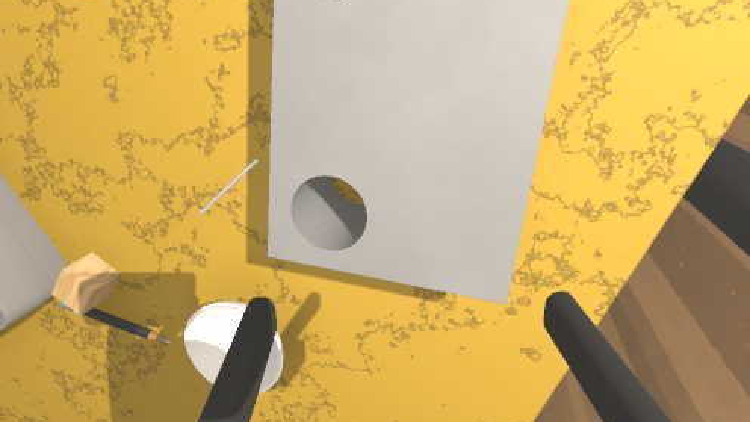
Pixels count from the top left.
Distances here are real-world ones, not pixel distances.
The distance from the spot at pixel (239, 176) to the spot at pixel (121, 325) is 7.7 inches.
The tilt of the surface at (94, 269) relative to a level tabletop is 90 deg.
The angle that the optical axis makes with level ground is 65 deg.
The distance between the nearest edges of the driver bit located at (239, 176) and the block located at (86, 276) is 4.4 inches.
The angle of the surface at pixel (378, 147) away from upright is 90 deg.
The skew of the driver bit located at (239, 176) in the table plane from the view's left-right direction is 42 deg.
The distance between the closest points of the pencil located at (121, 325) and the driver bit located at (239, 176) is 5.3 inches.
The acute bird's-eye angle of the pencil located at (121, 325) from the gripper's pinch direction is 15 deg.
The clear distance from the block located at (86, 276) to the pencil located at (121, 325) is 0.6 inches.
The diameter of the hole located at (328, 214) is 1.8 inches.
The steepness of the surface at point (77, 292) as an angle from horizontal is 1 deg.
